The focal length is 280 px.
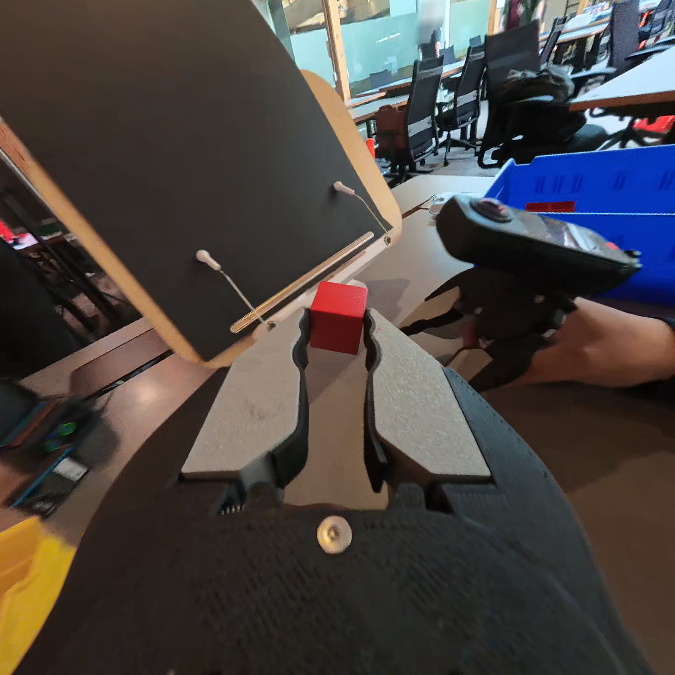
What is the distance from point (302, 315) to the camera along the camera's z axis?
0.404ft

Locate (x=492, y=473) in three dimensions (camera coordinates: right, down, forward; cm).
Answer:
(3.5, 3.1, 6.4)

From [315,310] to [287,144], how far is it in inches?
11.14

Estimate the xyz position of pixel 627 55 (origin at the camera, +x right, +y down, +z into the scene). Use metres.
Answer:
(2.151, -2.091, 2.101)

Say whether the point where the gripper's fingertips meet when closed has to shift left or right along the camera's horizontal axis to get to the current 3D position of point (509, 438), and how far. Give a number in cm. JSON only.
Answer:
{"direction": "right", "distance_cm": 4.3}

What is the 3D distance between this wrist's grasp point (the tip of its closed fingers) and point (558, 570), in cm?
12.3

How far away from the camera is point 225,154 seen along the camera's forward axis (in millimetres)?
282

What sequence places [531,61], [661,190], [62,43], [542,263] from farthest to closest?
[531,61]
[661,190]
[62,43]
[542,263]

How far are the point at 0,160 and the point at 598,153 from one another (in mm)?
1817

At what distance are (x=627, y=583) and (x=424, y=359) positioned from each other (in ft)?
0.672

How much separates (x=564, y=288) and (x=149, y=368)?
0.491m

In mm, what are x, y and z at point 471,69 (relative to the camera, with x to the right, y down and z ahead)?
(1335, -2678, 2825)

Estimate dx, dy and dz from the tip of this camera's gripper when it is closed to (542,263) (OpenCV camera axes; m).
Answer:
(0.118, -0.028, 0.010)

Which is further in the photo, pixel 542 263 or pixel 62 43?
pixel 62 43

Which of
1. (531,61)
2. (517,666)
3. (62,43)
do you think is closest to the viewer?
(517,666)

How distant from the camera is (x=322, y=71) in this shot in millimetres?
4970

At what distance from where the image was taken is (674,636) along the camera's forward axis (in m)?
0.148

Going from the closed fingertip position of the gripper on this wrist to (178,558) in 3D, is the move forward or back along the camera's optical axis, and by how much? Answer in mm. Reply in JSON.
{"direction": "back", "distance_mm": 106}

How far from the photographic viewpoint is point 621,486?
0.199 m

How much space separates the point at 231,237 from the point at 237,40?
0.227 metres

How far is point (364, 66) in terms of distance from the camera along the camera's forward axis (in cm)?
494.3

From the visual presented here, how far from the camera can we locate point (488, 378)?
0.199 m

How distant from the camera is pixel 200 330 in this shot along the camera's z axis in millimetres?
254

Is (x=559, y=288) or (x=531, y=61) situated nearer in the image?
(x=559, y=288)

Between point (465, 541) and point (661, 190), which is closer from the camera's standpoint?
point (465, 541)

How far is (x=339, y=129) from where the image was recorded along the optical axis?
35.9cm

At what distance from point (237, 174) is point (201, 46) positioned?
5.28 inches
